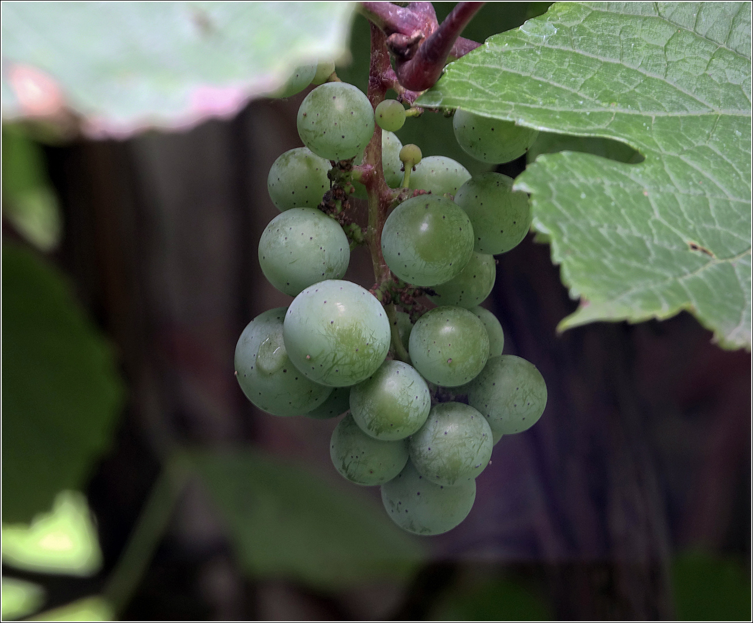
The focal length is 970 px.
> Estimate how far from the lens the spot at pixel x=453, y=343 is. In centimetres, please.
13.0 cm or so.
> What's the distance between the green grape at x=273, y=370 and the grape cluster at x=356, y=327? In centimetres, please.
Estimated: 1.5 cm.
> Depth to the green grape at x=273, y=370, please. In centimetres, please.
It's roughly 13.1 cm from the lens.
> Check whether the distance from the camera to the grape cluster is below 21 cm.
Yes
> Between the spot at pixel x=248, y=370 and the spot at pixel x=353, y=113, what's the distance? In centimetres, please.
It comes to 3.7 cm.
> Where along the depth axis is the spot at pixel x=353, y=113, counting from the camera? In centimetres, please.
Estimated at 12.7 cm.
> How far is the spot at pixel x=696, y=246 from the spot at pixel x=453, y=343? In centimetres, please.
Roughly 3.4 cm.
